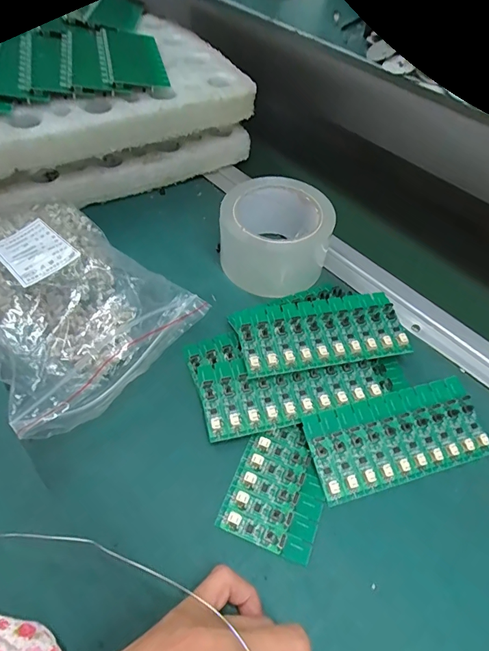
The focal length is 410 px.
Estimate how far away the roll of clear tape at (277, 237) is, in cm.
40.4
